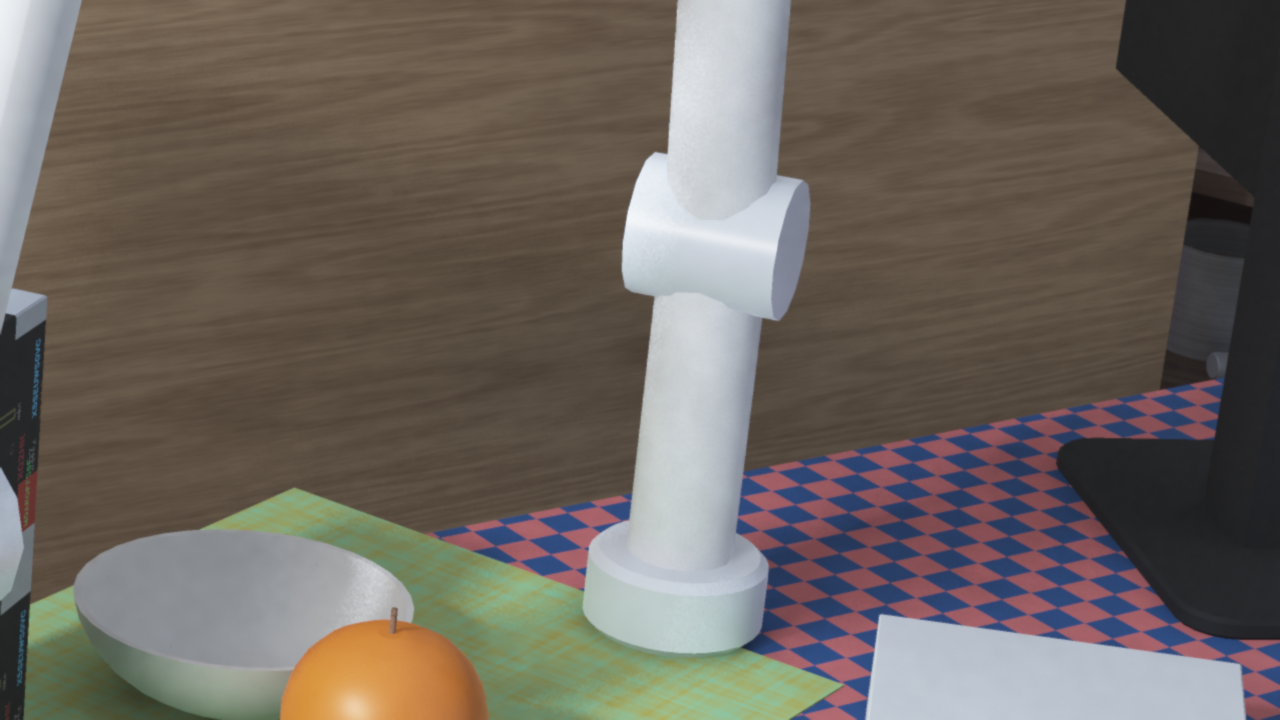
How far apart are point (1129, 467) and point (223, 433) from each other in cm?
50.5

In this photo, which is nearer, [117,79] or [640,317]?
[117,79]

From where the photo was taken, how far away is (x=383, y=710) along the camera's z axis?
150.0cm

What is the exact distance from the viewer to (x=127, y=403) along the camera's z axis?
2.10 meters

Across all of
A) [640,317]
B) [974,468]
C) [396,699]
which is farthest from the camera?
[640,317]

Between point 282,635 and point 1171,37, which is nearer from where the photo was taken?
point 282,635

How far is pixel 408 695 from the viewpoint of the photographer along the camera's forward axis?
150.4cm

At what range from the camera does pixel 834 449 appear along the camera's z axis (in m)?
2.44

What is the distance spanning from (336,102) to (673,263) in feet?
1.64

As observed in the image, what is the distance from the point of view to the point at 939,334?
2466 millimetres

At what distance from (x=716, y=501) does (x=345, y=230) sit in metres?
0.51

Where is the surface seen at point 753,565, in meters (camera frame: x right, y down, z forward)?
(0.049, 0.089, 1.725)

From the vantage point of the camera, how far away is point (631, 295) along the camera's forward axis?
2.30 meters

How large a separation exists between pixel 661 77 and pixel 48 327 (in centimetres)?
40.1

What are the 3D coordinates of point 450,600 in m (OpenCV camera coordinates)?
(-0.083, 0.105, 1.742)

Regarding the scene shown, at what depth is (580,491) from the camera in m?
2.33

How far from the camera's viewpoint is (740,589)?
1.71m

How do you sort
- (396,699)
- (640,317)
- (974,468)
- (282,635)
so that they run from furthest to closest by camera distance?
1. (640,317)
2. (974,468)
3. (282,635)
4. (396,699)

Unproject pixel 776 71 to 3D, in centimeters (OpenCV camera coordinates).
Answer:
(5.6, -11.8, 162.8)

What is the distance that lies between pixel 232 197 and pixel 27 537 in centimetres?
58.5

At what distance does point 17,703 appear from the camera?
155.8 centimetres

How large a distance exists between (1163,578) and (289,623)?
416 millimetres
